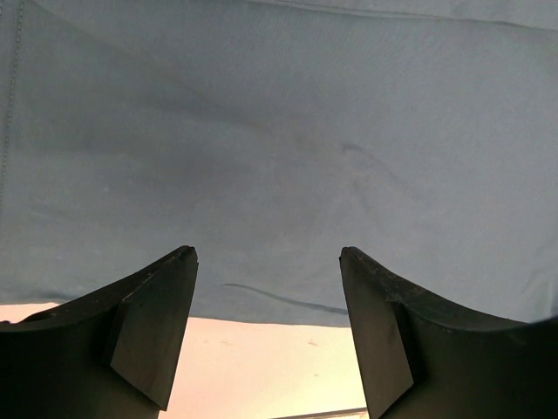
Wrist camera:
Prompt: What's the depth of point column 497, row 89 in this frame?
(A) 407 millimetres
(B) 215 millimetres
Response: B

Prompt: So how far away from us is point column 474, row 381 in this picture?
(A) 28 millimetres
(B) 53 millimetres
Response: B

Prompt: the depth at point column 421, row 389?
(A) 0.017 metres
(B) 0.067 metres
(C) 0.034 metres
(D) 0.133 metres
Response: B

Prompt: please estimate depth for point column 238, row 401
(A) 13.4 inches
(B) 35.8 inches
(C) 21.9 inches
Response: A

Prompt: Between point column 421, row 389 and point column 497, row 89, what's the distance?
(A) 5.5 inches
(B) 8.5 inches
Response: B

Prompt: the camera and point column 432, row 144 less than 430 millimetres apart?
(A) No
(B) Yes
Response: B

